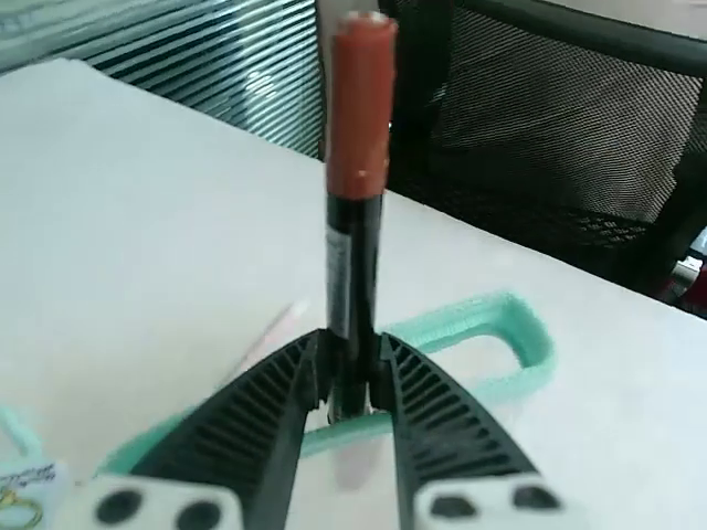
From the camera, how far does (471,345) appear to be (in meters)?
0.385

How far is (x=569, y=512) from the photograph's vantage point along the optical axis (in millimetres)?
73

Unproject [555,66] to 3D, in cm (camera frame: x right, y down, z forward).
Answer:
(18.7, -19.6, 49.4)

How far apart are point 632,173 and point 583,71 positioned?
16.7 centimetres

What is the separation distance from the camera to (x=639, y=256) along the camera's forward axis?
0.682 metres

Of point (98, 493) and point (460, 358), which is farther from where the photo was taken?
point (460, 358)

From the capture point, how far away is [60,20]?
67.7 cm

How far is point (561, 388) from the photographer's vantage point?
367 millimetres

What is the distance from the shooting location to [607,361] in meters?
0.387

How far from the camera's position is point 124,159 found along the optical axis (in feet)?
1.607

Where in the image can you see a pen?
(359,133)

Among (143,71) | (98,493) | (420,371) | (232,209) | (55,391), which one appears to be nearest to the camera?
(98,493)

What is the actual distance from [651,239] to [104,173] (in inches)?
25.56

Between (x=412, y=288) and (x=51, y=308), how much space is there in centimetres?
27.7

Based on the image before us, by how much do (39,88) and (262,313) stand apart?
407 mm

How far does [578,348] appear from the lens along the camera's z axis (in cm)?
39.2

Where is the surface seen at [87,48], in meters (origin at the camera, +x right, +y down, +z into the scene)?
(-0.400, -0.314, 0.719)

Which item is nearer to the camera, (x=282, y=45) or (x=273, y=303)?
(x=273, y=303)
